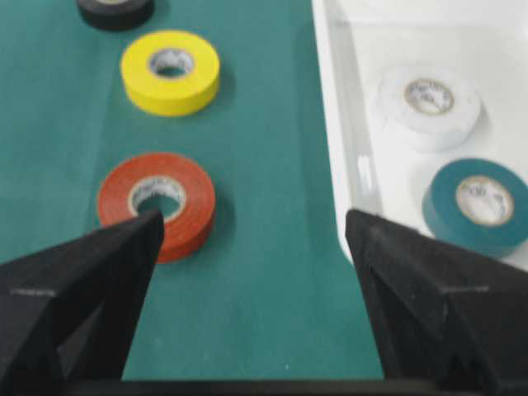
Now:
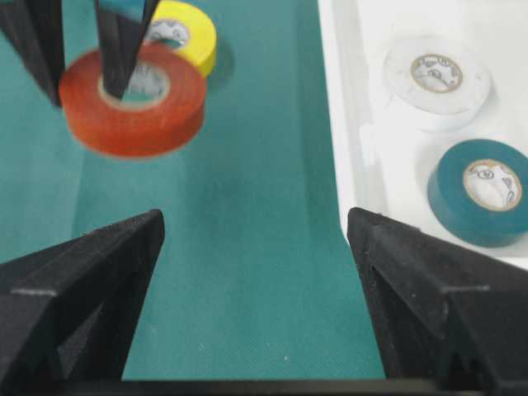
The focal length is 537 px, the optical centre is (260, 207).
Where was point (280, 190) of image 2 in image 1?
[281, 208]
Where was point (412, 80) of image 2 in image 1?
[406, 103]
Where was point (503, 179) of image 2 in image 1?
[495, 195]
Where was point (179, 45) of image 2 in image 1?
[184, 74]
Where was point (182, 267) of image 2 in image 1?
[187, 280]
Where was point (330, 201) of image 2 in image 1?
[329, 218]
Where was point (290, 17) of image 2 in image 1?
[289, 47]
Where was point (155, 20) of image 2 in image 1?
[162, 49]
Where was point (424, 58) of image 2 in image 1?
[417, 84]
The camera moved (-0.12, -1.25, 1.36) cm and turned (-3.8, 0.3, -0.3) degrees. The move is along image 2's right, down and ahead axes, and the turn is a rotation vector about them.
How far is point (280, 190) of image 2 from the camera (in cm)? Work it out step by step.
In image 1: (281, 208)
Lens distortion: small
Without the rotation = (281, 208) rotated by (3.8, -0.3, 0.3) degrees = (278, 172)
Parallax in y = 172 - 190 = -18 px
Pixels from centre = 172 - 207 = -35 px
Depth = (focal length * move down - pixels from centre * move ahead) / parallax = (537 * (-1.25) - (-35) * 1.36) / (-18) = (-671.25 - (-47.6)) / (-18) = -623.65 / (-18) = 34.6 cm
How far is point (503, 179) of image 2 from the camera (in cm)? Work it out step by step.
In image 1: (495, 195)
Lens distortion: small
Without the rotation = (495, 195) rotated by (3.8, -0.3, 0.3) degrees = (493, 161)
Parallax in y = 161 - 179 = -18 px
Pixels from centre = 161 - 207 = -46 px
Depth = (focal length * move down - pixels from centre * move ahead) / parallax = (537 * (-1.25) - (-46) * 1.36) / (-18) = (-671.25 - (-62.56)) / (-18) = -608.69 / (-18) = 33.8 cm
